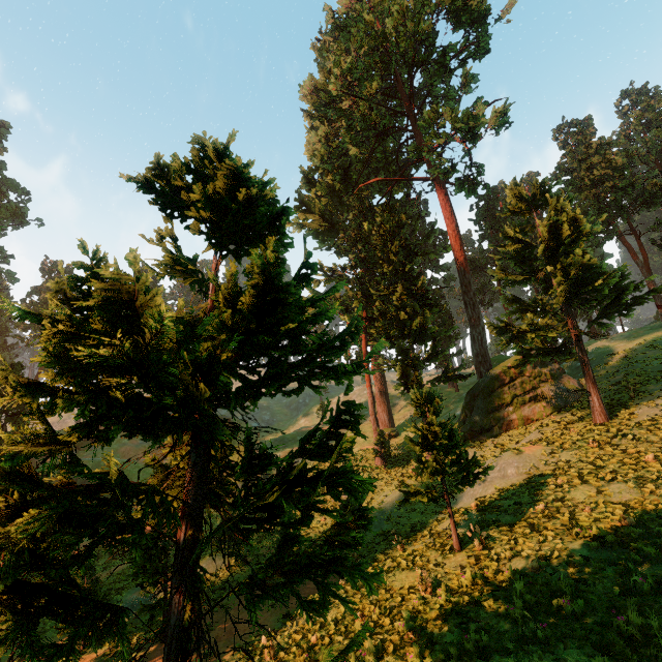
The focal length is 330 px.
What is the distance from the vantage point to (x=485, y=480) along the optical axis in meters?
18.1

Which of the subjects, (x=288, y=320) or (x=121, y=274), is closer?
(x=121, y=274)

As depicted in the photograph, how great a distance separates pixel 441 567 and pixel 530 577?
3846mm

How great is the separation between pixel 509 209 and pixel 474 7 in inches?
780

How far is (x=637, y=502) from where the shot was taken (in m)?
11.1

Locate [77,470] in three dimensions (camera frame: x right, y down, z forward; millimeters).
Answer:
(-2744, 1503, 3576)

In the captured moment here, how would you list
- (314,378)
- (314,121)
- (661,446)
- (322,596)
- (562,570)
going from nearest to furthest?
1. (314,378)
2. (322,596)
3. (562,570)
4. (661,446)
5. (314,121)

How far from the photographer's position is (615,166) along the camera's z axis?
38.2 metres

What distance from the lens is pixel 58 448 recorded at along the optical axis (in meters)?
3.35

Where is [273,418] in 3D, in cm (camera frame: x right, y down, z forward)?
(-1230, 1873, 7094)

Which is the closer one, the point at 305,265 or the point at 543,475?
the point at 305,265

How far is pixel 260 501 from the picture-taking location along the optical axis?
3920 mm

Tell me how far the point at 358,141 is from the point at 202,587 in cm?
4113

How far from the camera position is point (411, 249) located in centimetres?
3117

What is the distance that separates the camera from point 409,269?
29.6 m

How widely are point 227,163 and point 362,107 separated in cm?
4054

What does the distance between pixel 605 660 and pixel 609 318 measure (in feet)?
64.3

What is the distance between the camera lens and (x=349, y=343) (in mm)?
5582

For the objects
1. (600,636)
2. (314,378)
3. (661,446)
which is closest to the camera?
(314,378)

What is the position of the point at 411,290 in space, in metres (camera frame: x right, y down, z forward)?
(6.95, -3.54, 28.70)

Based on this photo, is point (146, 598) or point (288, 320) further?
point (146, 598)

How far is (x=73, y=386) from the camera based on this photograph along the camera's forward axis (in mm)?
3525

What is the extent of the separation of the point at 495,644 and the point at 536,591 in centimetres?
191
